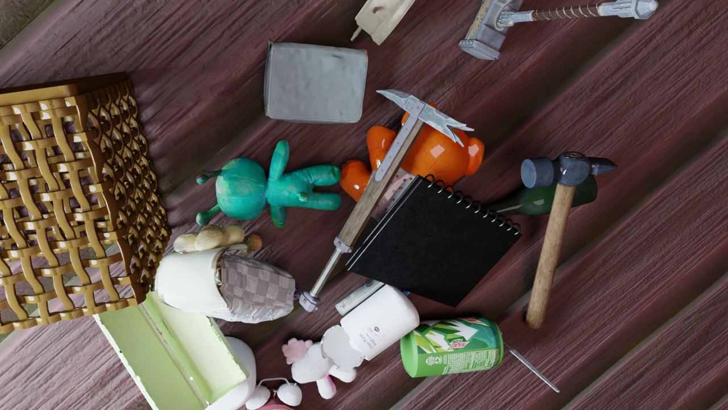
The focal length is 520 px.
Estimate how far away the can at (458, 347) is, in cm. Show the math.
Edges: (400, 351), (503, 340)
Actual span ≈ 16.2 cm
Span in the image = √((503 − 400)² + (351 − 340)²) = 104 px
Distance = focal length × actual span ÷ span in the image = 520 × 16.2 ÷ 104 = 81.0 cm
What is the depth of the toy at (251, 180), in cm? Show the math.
Edges: (196, 179), (340, 179)
Actual span ≈ 19.0 cm
Span in the image = 340 − 196 = 144 px
Distance = focal length × actual span ÷ span in the image = 520 × 19.0 ÷ 144 = 68.6 cm
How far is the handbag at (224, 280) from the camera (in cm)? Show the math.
Edges: (154, 278), (294, 279)
Actual span ≈ 18.4 cm
Span in the image = √((294 − 154)² + (279 − 278)²) = 140 px
Distance = focal length × actual span ÷ span in the image = 520 × 18.4 ÷ 140 = 68.3 cm
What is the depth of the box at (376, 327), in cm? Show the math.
Edges: (330, 358), (408, 298)
Actual span ≈ 14.8 cm
Span in the image = √((408 − 330)² + (358 − 298)²) = 98 px
Distance = focal length × actual span ÷ span in the image = 520 × 14.8 ÷ 98 = 78.5 cm
